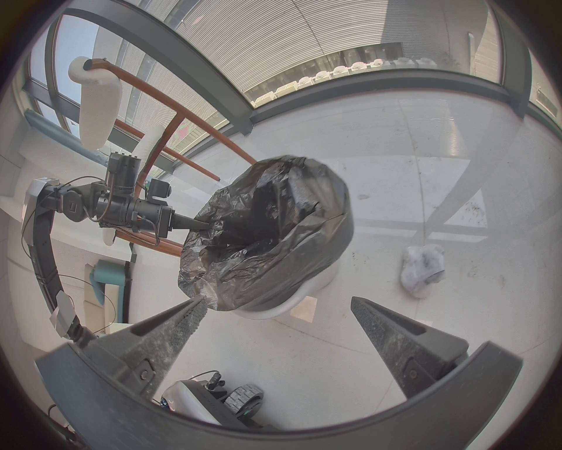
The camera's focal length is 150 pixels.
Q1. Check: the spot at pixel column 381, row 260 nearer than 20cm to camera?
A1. No.

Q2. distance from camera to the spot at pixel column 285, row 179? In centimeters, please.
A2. 20.1

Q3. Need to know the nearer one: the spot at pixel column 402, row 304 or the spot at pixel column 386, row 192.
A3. spot at pixel column 402, row 304

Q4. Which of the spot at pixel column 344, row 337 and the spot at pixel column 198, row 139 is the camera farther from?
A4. spot at pixel column 198, row 139

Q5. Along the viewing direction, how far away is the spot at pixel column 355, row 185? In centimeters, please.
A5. 39.0

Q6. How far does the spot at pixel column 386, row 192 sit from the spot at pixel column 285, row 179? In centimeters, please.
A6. 30.1

